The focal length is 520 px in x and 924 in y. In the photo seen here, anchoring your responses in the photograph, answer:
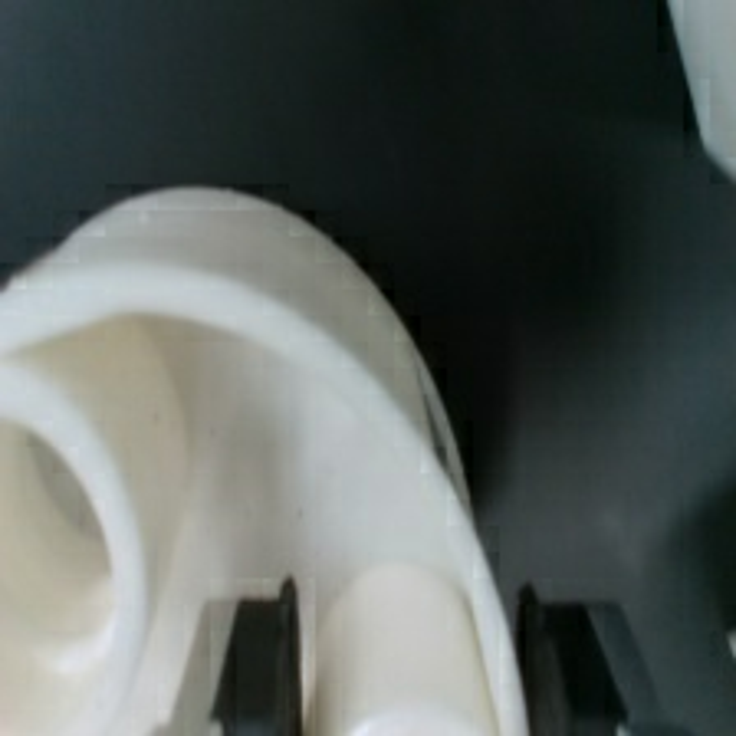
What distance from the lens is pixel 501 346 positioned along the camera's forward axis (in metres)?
0.096

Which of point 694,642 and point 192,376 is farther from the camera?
point 694,642

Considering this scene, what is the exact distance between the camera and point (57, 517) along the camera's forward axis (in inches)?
3.30

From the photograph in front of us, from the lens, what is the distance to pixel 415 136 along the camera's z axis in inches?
3.50

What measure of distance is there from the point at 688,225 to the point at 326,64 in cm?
6.7

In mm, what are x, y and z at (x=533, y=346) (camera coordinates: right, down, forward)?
(30, -2, 97)

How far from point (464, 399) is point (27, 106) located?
8.0cm

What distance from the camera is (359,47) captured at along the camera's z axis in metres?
0.086

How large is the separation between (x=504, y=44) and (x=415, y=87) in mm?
15

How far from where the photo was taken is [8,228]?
0.088 m

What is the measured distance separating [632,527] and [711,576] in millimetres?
19

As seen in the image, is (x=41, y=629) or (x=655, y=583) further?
(x=655, y=583)

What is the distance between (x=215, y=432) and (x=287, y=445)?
0.012 m

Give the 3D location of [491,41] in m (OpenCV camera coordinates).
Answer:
(0.020, -0.030, 0.087)

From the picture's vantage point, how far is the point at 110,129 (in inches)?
3.38

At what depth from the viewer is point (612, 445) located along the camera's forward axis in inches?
3.99

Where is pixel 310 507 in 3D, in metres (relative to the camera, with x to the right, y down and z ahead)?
(-0.011, 0.014, 0.088)

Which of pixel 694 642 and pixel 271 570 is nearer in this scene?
pixel 271 570

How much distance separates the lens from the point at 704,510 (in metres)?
0.105

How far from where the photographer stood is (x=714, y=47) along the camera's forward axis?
3.42 inches
